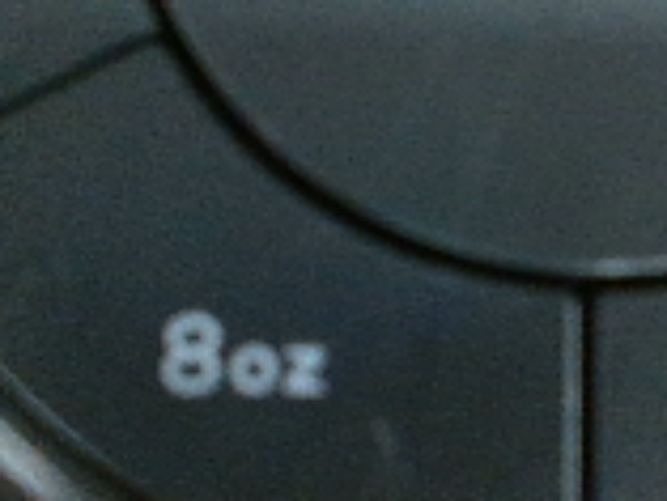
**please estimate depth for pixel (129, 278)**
About 5.3 centimeters

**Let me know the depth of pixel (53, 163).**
About 5.3 centimeters

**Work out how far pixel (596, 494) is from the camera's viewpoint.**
About 5.1 centimeters

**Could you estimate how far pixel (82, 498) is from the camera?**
About 5.3 centimeters

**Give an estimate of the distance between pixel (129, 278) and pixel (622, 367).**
About 2.0 centimeters

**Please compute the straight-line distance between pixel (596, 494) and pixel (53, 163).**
About 2.5 centimeters

